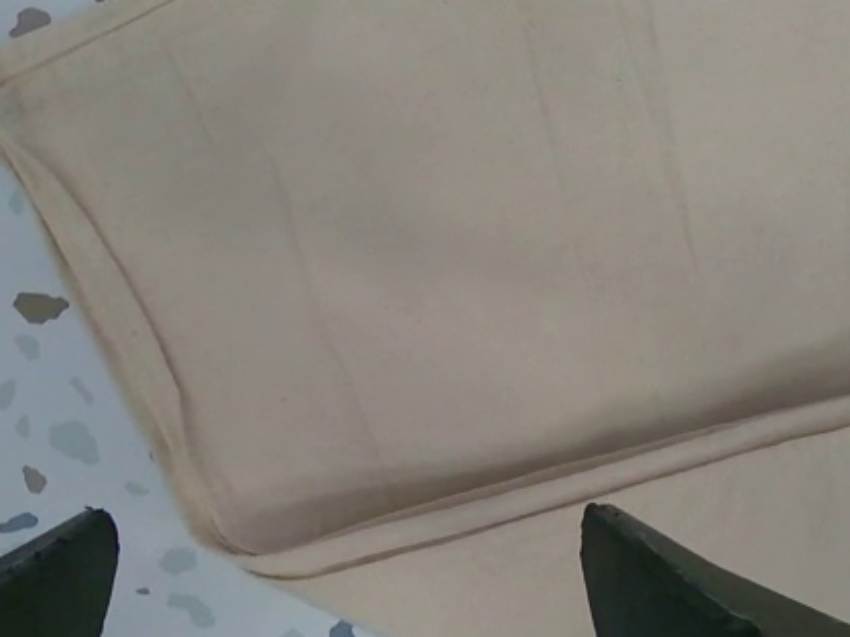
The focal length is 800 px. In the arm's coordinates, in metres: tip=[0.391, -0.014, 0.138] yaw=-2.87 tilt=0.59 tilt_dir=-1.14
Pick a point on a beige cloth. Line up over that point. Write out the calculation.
Beige cloth: pixel (472, 214)
Spot straight below the gripper: (402, 368)
Gap right in the image ≈ 0.022 m
Gap up in the image ≈ 0.050 m
Image right, in the arm's axes = (cos(yaw), sin(yaw)) = (cos(-2.87), sin(-2.87)) = (-0.963, -0.268)
Image up, in the arm's axes = (-sin(yaw), cos(yaw)) = (0.268, -0.963)
Move = gap right × image right + gap up × image up = 0.022 × (-0.963, -0.268) + 0.050 × (0.268, -0.963) = (-0.008, -0.054) m
Goal = tip + move = (0.391, -0.014) + (-0.008, -0.054) = (0.383, -0.068) m
Length of the move = √((-0.008)² + (-0.054)²) = 0.055 m
Already lined up (within 0.02 m)? 0.055 ≥ 0.02, so no
